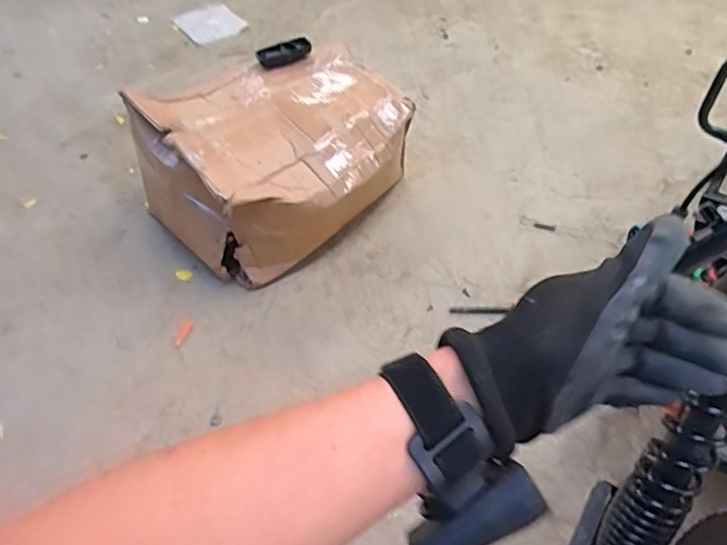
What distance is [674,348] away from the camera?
0.318m

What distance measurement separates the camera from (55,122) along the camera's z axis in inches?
54.89

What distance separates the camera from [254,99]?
1029mm

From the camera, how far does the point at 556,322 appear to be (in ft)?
0.850

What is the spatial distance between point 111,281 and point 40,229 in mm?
246

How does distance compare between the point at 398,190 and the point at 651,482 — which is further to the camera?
the point at 398,190

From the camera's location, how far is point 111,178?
121.4cm

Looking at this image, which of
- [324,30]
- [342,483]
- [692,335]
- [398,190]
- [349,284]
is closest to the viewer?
[342,483]

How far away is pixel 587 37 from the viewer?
1.578 meters

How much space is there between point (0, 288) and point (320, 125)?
64.3 centimetres

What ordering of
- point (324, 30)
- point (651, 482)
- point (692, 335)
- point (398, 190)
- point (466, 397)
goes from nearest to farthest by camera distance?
point (466, 397) → point (692, 335) → point (651, 482) → point (398, 190) → point (324, 30)

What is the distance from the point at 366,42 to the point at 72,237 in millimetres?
942

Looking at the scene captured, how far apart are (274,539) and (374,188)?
88.0 cm

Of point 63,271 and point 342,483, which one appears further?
point 63,271

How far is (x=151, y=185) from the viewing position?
101.9 cm

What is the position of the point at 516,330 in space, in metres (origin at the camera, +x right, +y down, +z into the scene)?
(0.073, 0.027, 0.265)

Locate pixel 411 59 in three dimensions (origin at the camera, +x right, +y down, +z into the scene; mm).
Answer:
(130, -576, 1517)

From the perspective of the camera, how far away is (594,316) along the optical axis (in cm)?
25.4

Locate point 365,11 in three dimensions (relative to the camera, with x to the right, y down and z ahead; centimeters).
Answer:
(0.6, -79.2, 170.5)

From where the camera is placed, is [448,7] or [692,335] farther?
[448,7]

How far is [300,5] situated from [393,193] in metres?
0.935

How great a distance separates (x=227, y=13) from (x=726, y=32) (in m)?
1.443

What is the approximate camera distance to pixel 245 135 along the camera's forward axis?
0.966 metres
